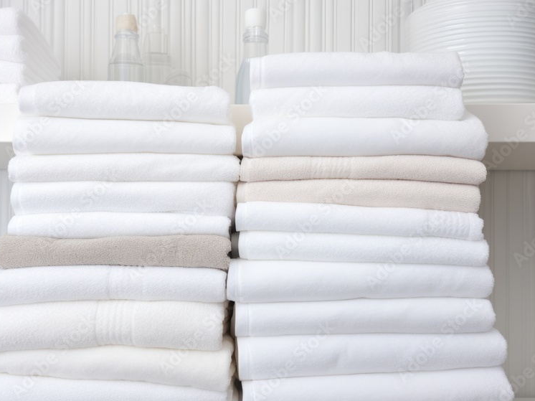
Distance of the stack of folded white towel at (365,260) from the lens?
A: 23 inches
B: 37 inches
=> B: 37 inches
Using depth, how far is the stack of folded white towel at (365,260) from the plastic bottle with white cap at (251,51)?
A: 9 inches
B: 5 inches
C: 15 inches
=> C: 15 inches
